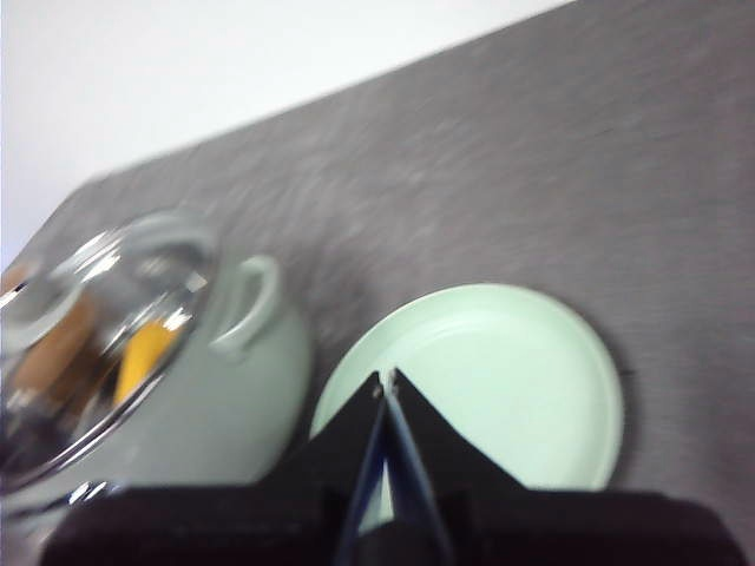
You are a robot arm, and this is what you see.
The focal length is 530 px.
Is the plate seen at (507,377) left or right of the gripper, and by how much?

8.2cm to the right.

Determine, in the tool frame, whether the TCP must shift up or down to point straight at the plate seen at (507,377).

Down.

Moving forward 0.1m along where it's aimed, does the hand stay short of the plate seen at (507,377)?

Yes.

